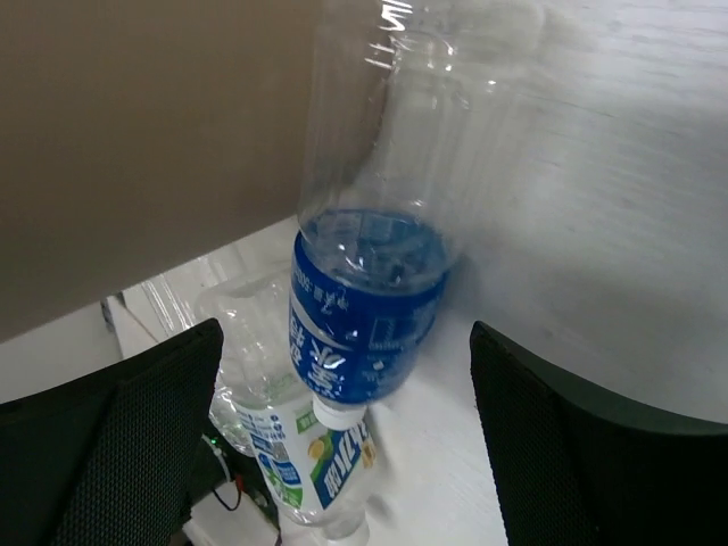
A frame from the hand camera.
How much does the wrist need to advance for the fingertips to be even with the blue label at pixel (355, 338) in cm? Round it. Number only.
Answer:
1
